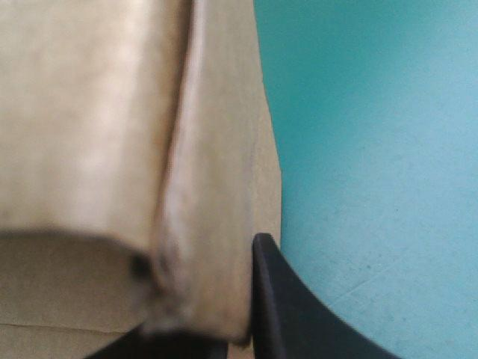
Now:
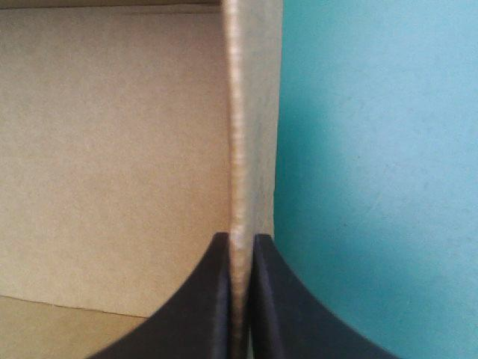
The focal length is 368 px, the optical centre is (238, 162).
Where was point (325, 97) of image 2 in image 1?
[377, 152]
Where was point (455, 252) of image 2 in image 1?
[466, 321]
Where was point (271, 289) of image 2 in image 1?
on the gripper
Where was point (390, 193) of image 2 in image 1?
[417, 251]
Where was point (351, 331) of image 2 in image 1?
on the gripper
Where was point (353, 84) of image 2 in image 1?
[405, 149]
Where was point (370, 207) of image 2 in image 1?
[395, 258]
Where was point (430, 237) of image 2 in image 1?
[446, 301]
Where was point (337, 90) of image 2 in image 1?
[389, 149]
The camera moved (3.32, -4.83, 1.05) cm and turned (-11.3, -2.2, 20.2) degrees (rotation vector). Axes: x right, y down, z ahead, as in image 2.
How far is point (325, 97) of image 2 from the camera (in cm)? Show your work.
Same point in image 1: (377, 152)
Lens distortion: small
With the camera's turn undone = (377, 152) rotated by (11.3, 2.2, -20.2) degrees = (373, 25)
Shift in y = 25 - 97 = -72 px
Pixels from centre = 25 - 162 = -137 px
Depth = (focal length × move down - pixels from centre × move ahead) / shift = (368 × (-4.83) - (-137) × 1.05) / (-72) = (-1777.44 - (-143.85)) / (-72) = -1633.59 / (-72) = 22.7 cm
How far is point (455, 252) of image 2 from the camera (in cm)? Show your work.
Same point in image 1: (466, 321)
Lens distortion: small
With the camera's turn undone = (466, 321) rotated by (11.3, 2.2, -20.2) degrees = (504, 158)
Shift in y = 158 - 252 = -94 px
Pixels from centre = 158 - 162 = -4 px
Depth = (focal length × move down - pixels from centre × move ahead) / shift = (368 × (-4.83) - (-4) × 1.05) / (-94) = (-1777.44 - (-4.2)) / (-94) = -1773.24 / (-94) = 18.9 cm
